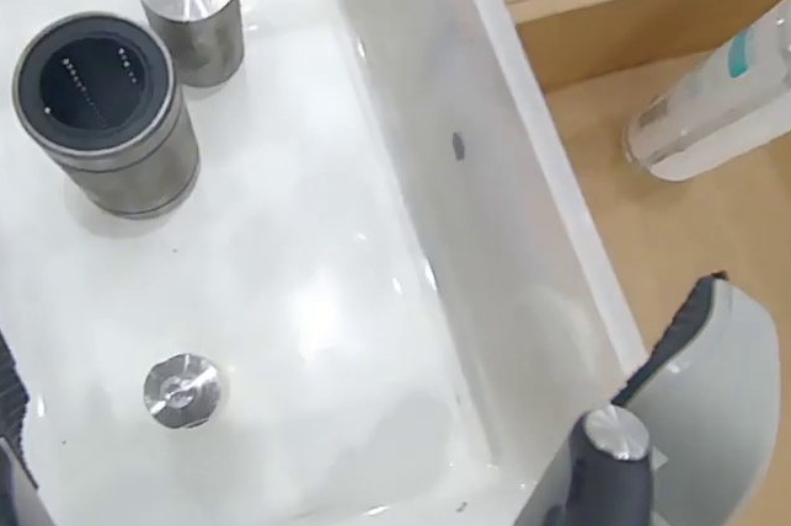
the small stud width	2.5 cm
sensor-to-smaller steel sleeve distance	21.3 cm
